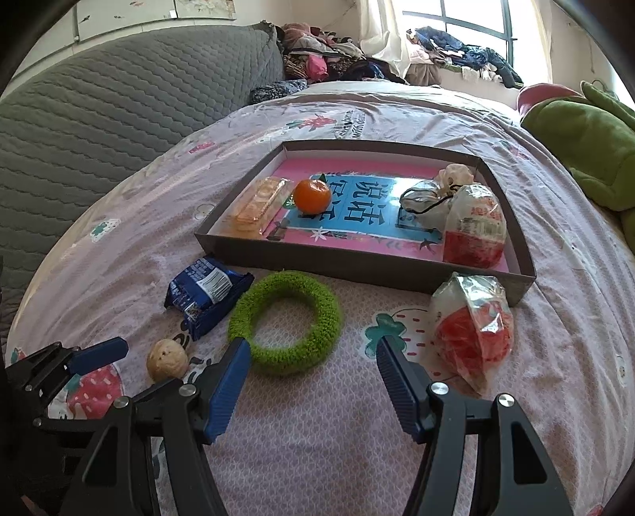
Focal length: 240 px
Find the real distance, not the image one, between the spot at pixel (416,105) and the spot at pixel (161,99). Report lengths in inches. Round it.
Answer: About 34 inches.
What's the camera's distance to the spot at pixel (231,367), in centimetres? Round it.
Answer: About 9 centimetres.
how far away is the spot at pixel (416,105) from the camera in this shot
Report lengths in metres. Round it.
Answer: About 0.54 metres.
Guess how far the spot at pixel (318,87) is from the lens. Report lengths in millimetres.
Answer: About 1050 millimetres.
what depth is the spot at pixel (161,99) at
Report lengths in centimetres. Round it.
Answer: About 56 centimetres.
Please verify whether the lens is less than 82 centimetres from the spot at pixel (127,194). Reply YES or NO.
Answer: YES.
